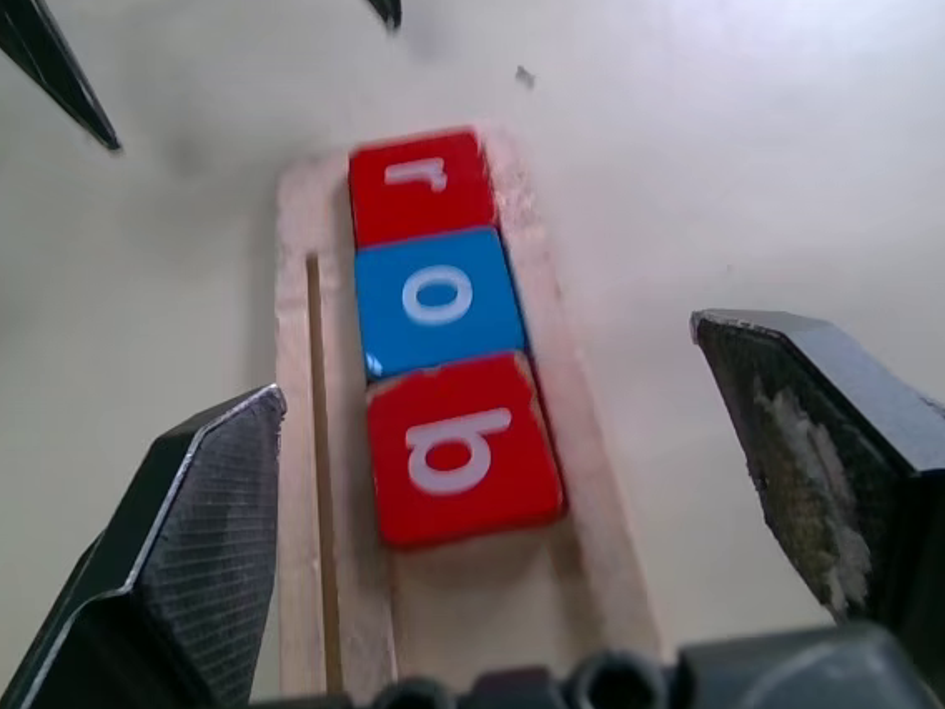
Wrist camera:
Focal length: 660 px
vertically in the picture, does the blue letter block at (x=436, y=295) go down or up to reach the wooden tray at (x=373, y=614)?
down

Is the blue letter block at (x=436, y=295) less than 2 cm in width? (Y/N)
N

